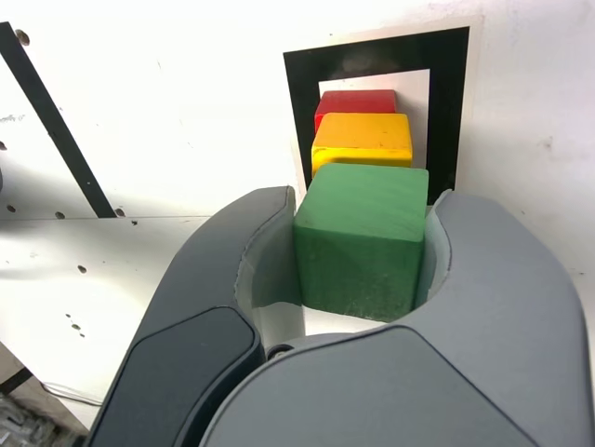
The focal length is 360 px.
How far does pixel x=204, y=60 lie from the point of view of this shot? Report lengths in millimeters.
215 millimeters
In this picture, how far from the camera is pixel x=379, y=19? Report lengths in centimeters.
18.5 centimeters
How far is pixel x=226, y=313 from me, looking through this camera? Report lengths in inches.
2.9 inches
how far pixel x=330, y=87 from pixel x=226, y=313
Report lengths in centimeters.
17.1 centimeters
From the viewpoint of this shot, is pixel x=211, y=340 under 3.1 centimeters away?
no
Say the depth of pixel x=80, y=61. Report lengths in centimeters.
23.2 centimeters
